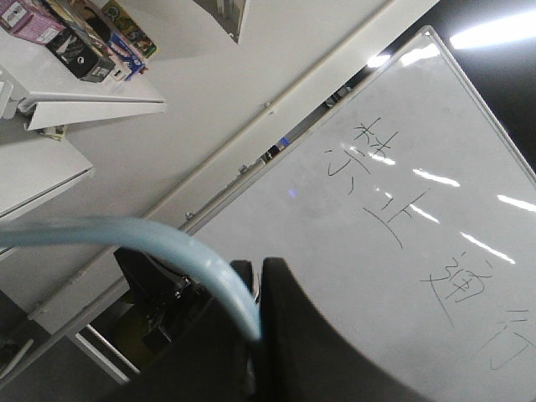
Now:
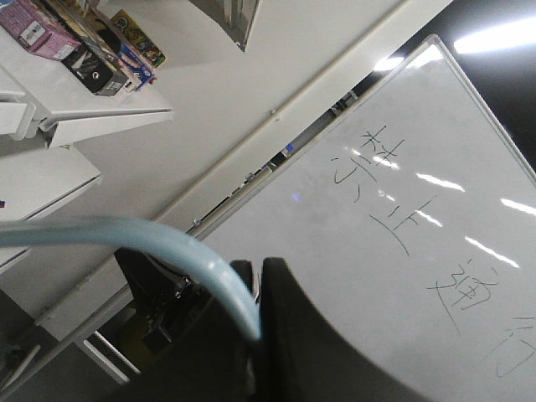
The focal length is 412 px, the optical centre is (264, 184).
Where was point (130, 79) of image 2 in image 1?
[118, 67]
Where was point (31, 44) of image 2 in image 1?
[12, 26]
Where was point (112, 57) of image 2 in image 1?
[100, 44]
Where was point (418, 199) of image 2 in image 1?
[412, 192]
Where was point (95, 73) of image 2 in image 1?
[80, 57]
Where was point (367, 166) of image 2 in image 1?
[360, 158]
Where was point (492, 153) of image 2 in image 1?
[486, 145]
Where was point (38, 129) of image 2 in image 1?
[17, 109]
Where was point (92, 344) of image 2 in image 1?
[85, 338]
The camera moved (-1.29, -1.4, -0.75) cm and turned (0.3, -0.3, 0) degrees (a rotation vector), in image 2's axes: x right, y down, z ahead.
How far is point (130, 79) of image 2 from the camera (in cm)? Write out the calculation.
Same point in image 1: (118, 67)
Lens distortion: small
Corrected for the turn = (118, 67) rotated by (-0.3, 0.3, 0) degrees = (121, 70)
Shift in x = 121 - 130 = -9 px, too small to triangulate
Estimated depth ≈ 75.9 cm
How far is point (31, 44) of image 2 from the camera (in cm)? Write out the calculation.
Same point in image 1: (12, 26)
Lens distortion: small
Corrected for the turn = (12, 26) rotated by (-0.3, 0.3, 0) degrees = (15, 29)
Shift in x = 15 - 31 = -16 px
Pixels from centre = 15 - 264 = -249 px
Depth = (focal length × move right - pixels from centre × move ahead) / shift = (412 × (-1.29) - (-249) × (-0.75)) / (-16) = (-531.48 - 186.75) / (-16) = -718.23 / (-16) = 44.9 cm
